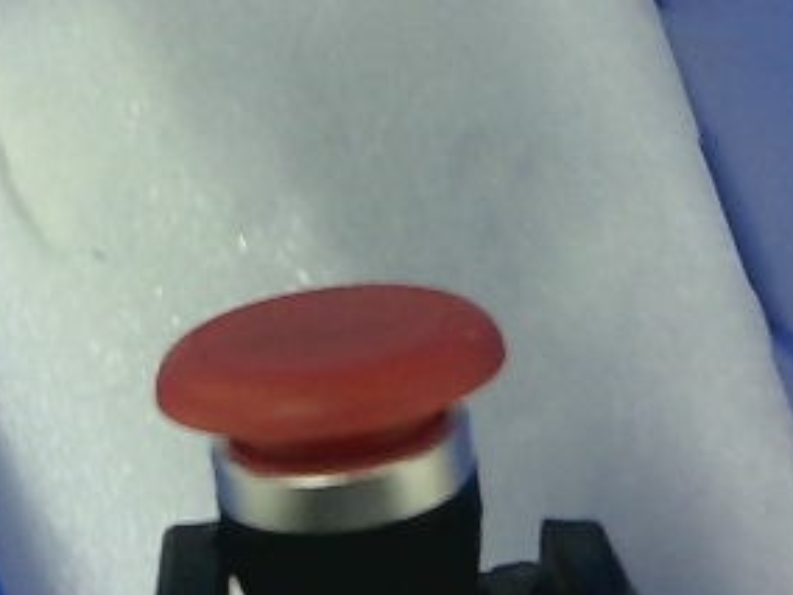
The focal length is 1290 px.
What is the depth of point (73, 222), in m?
0.262
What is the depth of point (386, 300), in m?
0.150
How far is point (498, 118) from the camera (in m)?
0.257
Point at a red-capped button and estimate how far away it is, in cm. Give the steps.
Pixel: (333, 378)
Edges: (161, 403), (504, 354)
Size in pixels = √((504 − 161)² + (403 − 354)²) = 346 px
True size ≈ 3.7 cm
Distance from the camera = focal length × true size ÷ size in pixels = 1290 × 3.7 ÷ 346 = 13.8 cm
